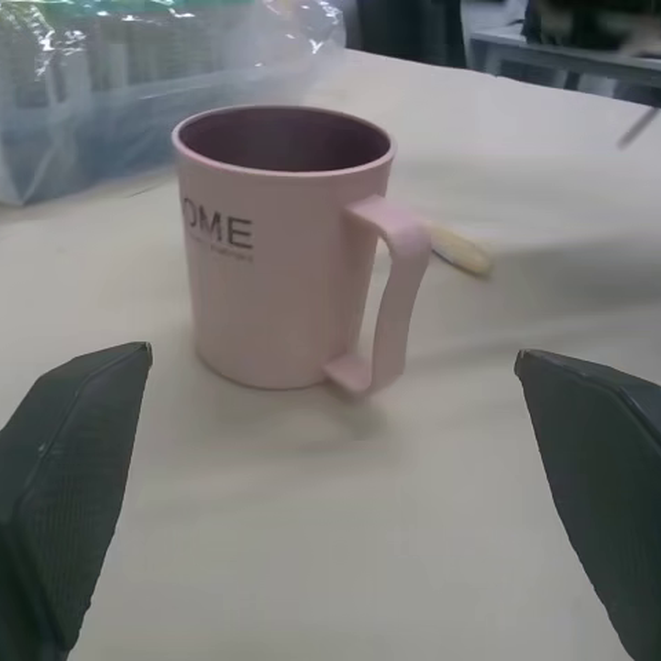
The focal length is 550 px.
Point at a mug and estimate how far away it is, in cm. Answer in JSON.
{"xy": [288, 214], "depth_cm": 17.3}
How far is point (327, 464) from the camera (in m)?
0.183
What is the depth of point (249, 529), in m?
0.160
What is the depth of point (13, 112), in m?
0.312
